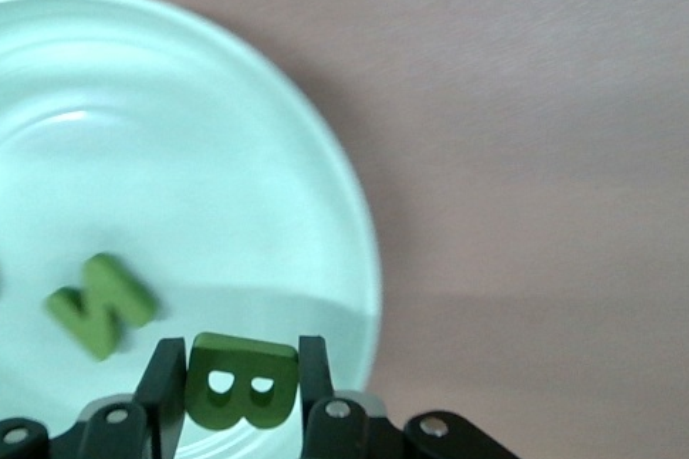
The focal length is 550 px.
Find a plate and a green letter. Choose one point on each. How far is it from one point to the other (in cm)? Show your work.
Plate: pixel (67, 122), depth ~ 19.4 cm
Green letter: pixel (250, 360), depth ~ 14.5 cm
Difference across the image ~ 9.4 cm
Depth difference = 19.4 - 14.5 = 4.9 cm
Distance = sqrt(difference across the image**2 + depth difference**2) = sqrt(9.4**2 + 4.9**2) = 10.6 cm
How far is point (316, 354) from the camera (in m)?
0.146
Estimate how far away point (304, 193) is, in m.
0.186
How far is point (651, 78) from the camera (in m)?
0.184
